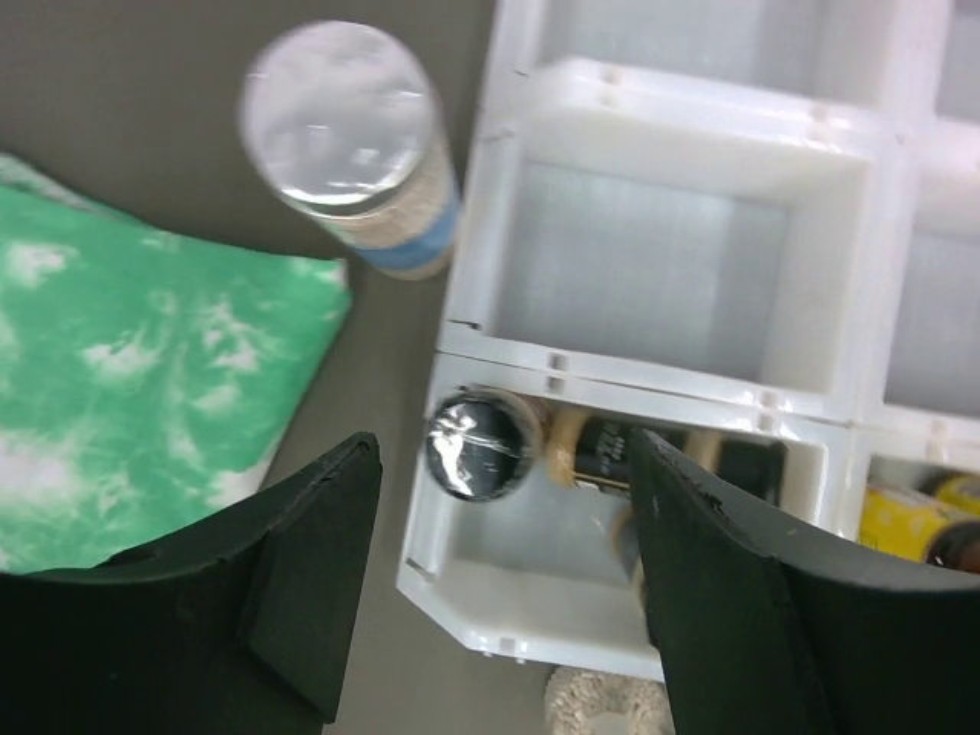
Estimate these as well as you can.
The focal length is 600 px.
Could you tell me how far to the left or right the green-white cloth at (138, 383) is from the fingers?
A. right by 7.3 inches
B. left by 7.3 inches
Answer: B
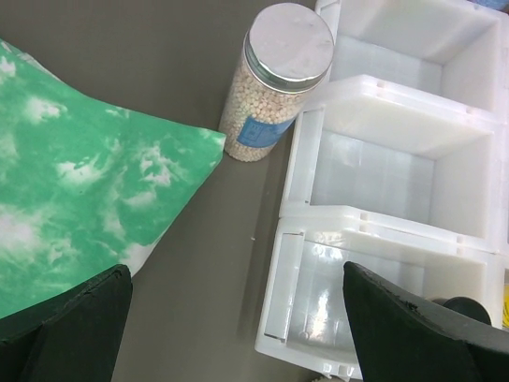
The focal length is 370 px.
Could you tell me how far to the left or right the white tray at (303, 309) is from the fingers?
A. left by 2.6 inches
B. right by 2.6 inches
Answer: B
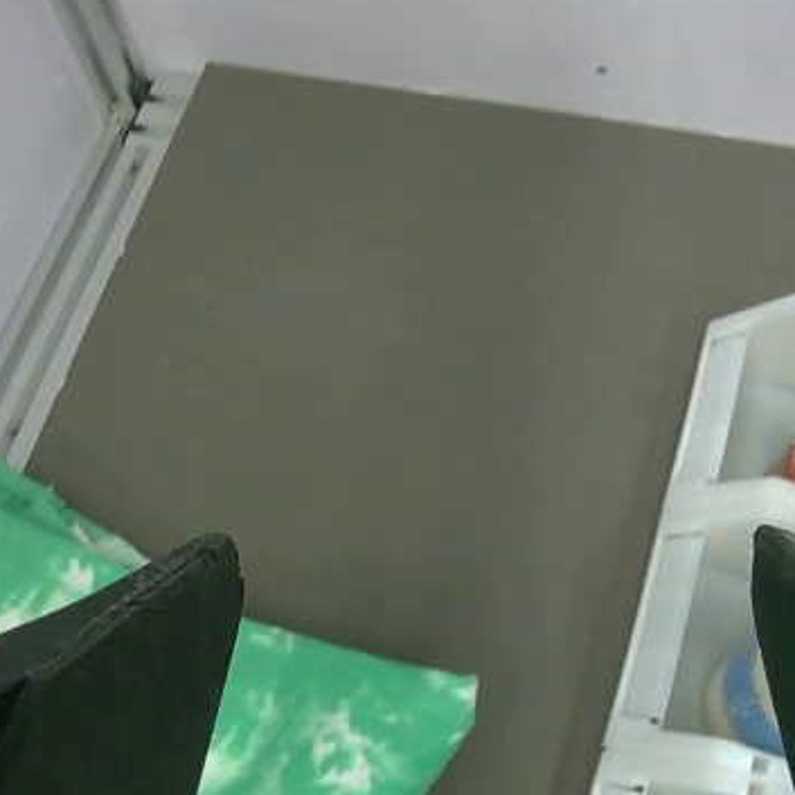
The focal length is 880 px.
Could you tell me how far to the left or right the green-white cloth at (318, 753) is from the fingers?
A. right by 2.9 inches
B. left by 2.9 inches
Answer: B
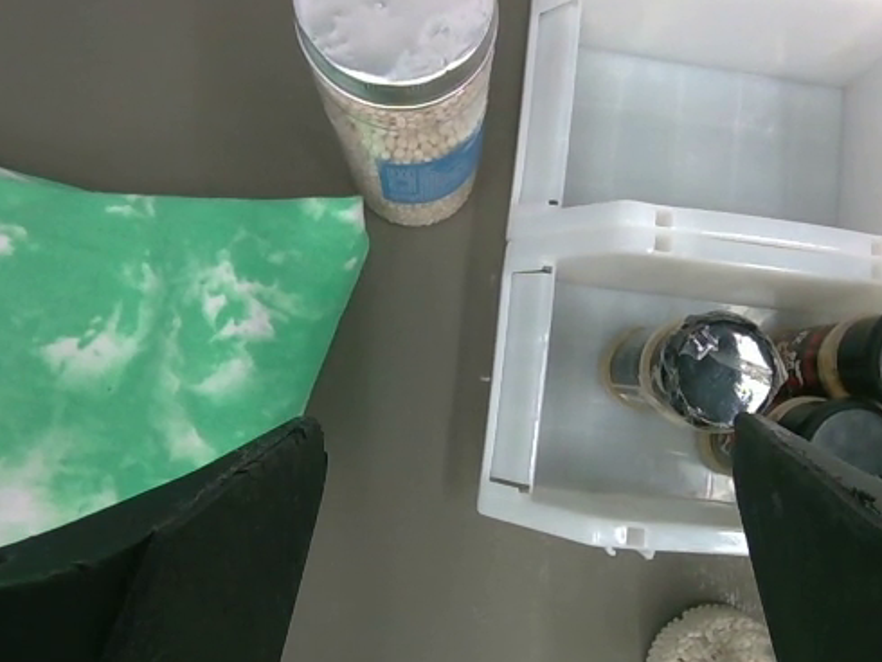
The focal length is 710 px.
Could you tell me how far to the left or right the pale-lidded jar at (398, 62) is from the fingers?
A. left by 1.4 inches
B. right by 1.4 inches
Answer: A
